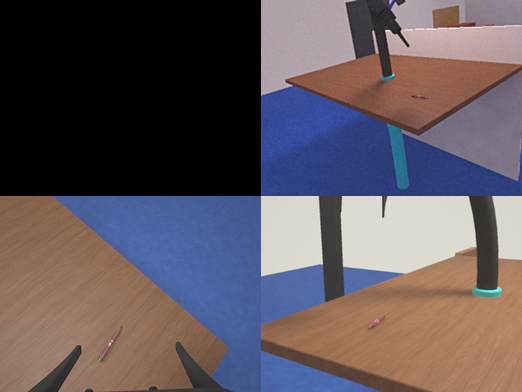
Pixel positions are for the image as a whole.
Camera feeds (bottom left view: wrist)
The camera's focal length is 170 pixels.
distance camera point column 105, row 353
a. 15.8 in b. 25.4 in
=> a
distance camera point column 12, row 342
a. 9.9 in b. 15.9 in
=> b
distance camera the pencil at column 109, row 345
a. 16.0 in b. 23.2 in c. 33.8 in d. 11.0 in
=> a
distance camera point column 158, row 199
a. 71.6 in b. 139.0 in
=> a
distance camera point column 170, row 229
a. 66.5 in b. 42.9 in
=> a
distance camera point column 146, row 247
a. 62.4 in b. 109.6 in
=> a
